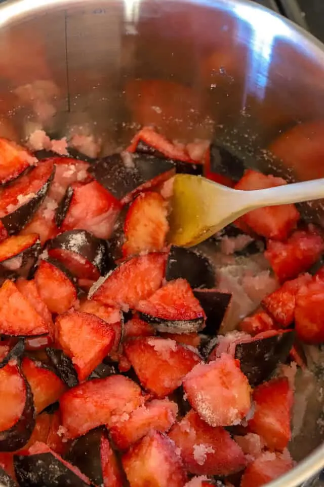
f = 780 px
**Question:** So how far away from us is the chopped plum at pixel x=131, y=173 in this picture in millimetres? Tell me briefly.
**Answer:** It's about 407 millimetres away.

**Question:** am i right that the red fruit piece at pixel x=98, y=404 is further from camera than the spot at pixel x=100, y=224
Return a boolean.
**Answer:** false

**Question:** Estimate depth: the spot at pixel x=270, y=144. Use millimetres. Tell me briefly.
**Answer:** It's about 414 millimetres away.

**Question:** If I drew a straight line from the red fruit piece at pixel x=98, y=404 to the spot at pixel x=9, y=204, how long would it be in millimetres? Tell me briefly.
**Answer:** Straight line: 115 millimetres.

